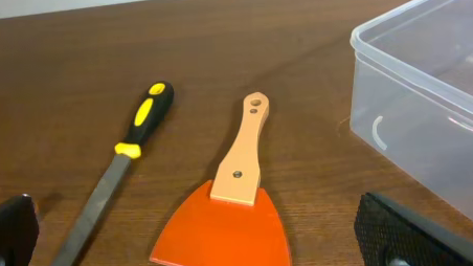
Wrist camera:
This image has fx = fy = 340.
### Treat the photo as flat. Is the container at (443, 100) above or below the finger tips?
Above

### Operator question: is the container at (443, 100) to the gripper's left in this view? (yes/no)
No

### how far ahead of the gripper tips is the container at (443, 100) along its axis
4.2 in

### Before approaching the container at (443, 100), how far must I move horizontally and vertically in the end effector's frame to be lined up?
5.8 in right / 0.8 in down

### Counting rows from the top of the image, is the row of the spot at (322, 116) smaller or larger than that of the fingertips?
Smaller

